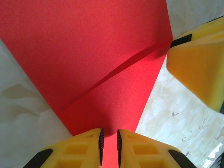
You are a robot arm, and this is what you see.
(1) Give the two-axis move, ignoring depth, that centers the gripper on the red paper at (87, 52).
(a) 1.4 cm to the left, 5.4 cm down (b) 1.4 cm to the left, 5.4 cm up
Solution: (b)
(2) Please estimate how far the red paper at (87, 52) lies ahead of the gripper tips along its pointing axis.
Solution: 1.0 cm
